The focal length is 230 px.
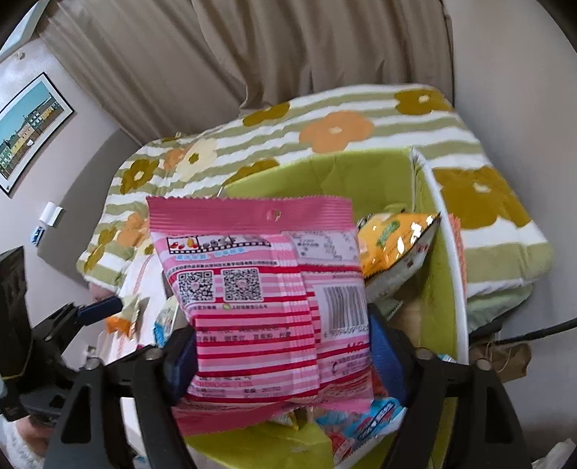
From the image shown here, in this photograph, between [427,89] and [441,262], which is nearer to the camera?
[441,262]

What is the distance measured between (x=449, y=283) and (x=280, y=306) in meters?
0.138

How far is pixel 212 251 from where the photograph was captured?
0.092 metres

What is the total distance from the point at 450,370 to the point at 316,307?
0.063 metres

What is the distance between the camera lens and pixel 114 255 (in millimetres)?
831

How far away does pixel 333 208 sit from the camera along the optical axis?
0.432ft

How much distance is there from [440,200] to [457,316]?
3.88 inches

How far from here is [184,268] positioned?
8.5 cm

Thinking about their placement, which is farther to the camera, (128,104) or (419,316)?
(128,104)

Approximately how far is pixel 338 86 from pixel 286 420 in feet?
4.560

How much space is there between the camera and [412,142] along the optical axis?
63.2 centimetres

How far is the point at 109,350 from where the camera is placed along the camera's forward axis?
1.263 feet

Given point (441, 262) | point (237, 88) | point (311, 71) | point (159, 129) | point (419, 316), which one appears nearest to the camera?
point (441, 262)

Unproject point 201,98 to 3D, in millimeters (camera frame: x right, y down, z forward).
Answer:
(-562, -897, 1241)

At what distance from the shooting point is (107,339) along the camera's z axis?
394 millimetres

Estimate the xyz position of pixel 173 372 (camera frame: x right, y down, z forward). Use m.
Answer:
(-0.038, 0.045, 0.059)

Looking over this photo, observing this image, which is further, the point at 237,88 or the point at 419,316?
the point at 237,88

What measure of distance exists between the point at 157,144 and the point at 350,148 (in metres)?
1.343

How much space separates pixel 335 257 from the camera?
0.111 meters

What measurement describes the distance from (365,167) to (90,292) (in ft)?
4.408

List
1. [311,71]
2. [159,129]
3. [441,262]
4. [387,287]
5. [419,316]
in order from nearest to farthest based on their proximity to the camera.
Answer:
[441,262] → [387,287] → [419,316] → [311,71] → [159,129]

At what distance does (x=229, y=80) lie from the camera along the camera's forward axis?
1.124 metres

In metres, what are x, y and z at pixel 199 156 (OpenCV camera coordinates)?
(-0.457, -0.405, 1.085)
